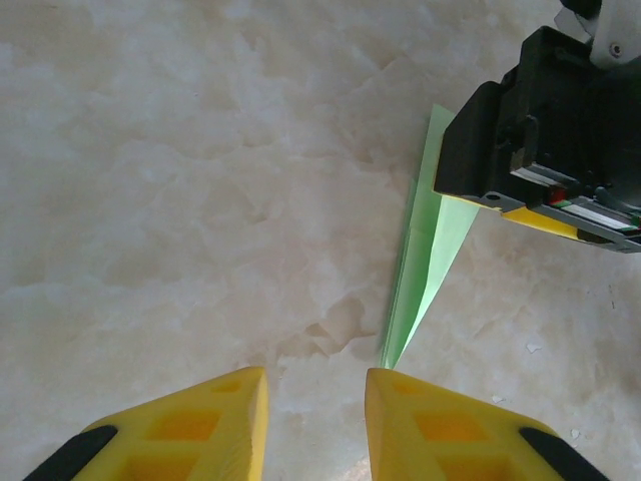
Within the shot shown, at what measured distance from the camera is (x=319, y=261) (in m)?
0.231

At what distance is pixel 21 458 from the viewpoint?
15.8cm

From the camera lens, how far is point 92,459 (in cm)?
5.6

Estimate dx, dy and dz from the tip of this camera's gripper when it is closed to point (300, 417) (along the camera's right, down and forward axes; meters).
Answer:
(-0.008, 0.058, 0.114)

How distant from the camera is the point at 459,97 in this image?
0.310 m

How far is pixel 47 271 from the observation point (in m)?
0.174

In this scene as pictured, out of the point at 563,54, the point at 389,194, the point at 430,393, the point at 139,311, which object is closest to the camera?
the point at 430,393

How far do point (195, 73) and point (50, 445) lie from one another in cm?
19.5

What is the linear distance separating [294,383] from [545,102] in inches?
6.81

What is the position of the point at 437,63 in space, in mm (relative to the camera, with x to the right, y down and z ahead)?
(97, -142, 308)

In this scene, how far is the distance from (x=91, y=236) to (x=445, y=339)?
0.704 feet

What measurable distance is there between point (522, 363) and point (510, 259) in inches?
3.00

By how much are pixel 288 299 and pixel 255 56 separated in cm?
14.9

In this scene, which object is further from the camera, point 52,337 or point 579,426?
point 579,426

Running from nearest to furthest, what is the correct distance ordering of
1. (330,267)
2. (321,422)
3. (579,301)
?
(321,422)
(330,267)
(579,301)

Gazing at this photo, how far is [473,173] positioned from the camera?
0.591ft

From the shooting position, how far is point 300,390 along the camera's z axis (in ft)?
0.693

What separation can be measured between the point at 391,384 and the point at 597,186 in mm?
125

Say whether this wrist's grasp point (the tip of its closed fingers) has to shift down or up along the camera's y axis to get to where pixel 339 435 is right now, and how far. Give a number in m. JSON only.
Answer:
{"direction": "down", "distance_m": 0.071}

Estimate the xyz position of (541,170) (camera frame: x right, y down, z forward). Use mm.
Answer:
(85, -27, 146)

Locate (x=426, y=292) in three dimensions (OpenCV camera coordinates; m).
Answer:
(0.074, 0.032, 0.258)

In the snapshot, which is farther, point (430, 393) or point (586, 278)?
point (586, 278)

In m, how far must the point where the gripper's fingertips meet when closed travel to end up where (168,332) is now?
0.120

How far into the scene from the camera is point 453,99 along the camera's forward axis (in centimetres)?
30.7

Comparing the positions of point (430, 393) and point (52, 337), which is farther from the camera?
point (52, 337)

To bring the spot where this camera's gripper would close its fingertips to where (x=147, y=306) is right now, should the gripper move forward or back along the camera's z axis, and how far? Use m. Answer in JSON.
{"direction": "forward", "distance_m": 0.095}

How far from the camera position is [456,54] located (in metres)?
0.319
